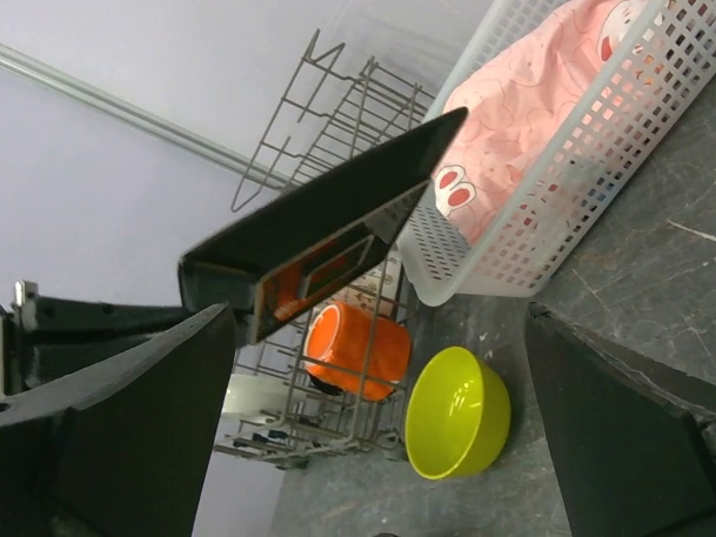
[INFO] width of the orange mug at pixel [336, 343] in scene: 11 cm
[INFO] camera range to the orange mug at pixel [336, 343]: 51 cm
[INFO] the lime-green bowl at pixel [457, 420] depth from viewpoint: 48 cm
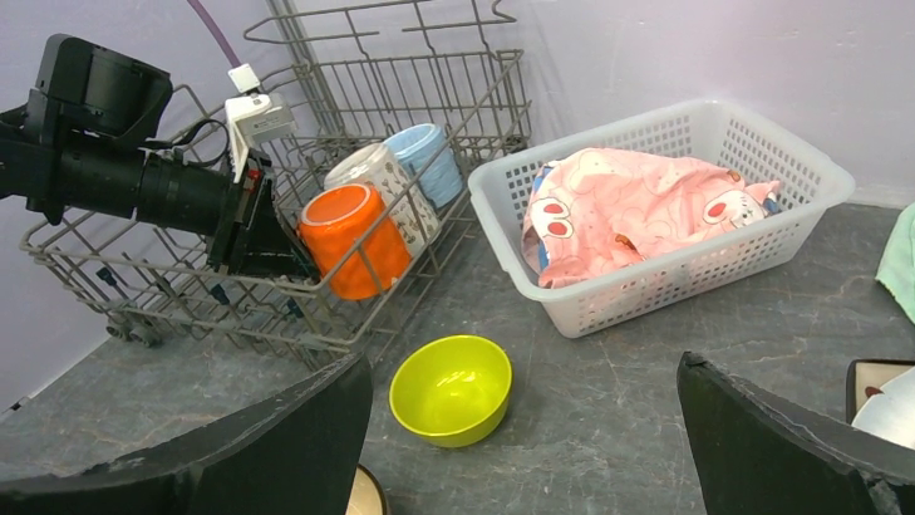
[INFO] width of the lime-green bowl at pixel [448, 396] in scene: 11 cm
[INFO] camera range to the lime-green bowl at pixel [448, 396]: 53 cm
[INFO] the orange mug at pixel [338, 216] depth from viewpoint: 50 cm
